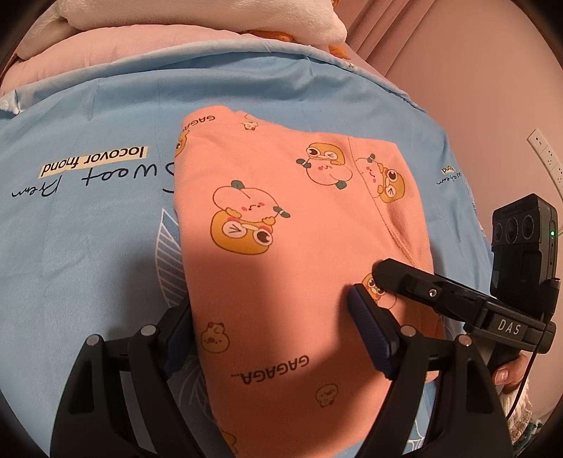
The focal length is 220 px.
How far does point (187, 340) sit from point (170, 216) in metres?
0.075

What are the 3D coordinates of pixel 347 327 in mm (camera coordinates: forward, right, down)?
(106, 35, 52)

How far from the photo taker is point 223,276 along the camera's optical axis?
95 millimetres

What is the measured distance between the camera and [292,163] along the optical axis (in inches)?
5.71

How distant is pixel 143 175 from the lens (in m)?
0.123

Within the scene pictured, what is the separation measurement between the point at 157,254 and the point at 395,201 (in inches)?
6.57

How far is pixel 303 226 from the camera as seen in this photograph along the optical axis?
0.406ft

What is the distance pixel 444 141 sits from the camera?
0.394 m

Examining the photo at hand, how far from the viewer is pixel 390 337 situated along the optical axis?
7.0cm

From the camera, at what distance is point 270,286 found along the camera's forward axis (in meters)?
0.099

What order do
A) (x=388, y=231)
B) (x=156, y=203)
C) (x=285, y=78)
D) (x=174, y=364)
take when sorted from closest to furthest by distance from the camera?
(x=174, y=364) → (x=156, y=203) → (x=388, y=231) → (x=285, y=78)

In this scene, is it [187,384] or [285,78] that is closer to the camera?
[187,384]

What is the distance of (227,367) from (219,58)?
0.261 meters

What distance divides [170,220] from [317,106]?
22.6 centimetres

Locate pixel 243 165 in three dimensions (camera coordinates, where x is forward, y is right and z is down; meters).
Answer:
(0.127, -0.024, -0.040)

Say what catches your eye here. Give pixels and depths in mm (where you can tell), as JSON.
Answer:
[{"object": "blue sheet", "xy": [88, 229]}, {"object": "folded orange garment", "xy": [299, 254], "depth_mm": 113}]

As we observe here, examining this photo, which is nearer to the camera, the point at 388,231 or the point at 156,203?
the point at 156,203

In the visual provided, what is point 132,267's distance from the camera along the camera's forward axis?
9.6 centimetres
